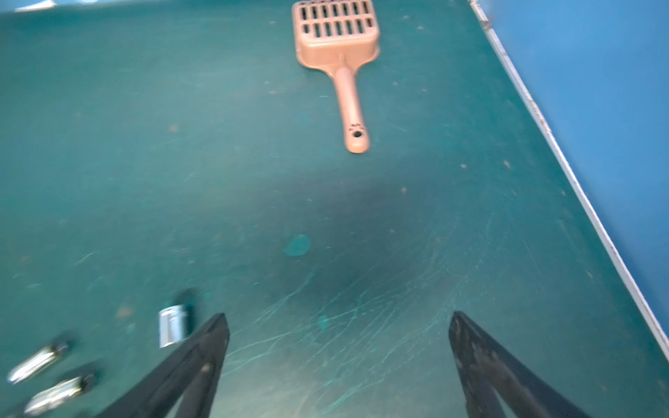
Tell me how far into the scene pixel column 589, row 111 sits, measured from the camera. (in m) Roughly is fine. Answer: 0.20 m
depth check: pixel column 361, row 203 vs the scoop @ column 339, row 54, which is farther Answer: the scoop @ column 339, row 54
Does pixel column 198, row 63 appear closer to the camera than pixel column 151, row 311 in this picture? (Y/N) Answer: N
